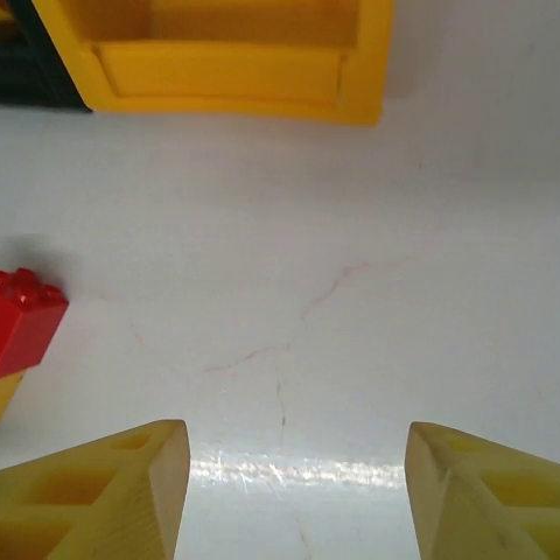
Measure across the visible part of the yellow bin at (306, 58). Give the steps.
Physical span ≈ 11.8 cm
Opposite edges: (64, 62), (386, 62)
Span in pixels = 386 − 64 = 322 px
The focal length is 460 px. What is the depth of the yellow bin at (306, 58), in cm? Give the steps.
Depth = focal length × physical span / span in pixels = 460 × 11.8 / 322 = 16.9 cm
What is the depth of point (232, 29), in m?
0.202
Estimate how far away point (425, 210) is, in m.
0.196
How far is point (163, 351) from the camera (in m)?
0.223
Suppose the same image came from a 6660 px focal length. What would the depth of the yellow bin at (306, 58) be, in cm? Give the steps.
Depth = focal length × physical span / span in pixels = 6660 × 11.8 / 322 = 244.1 cm
